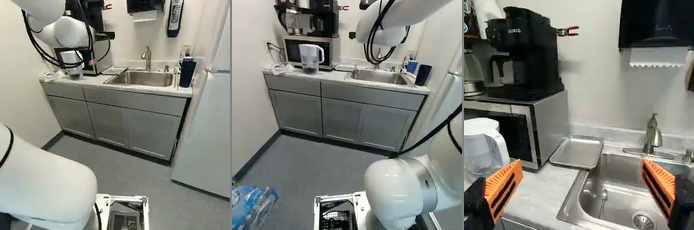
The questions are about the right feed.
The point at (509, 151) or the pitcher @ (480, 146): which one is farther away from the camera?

the point at (509, 151)

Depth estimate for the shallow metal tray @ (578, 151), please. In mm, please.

824 millimetres

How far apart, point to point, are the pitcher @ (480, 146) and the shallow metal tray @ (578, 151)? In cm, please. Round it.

47 centimetres

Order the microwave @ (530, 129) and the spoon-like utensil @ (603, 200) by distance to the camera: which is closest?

the microwave

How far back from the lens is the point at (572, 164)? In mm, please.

703 millimetres

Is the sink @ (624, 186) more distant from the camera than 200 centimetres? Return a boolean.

false

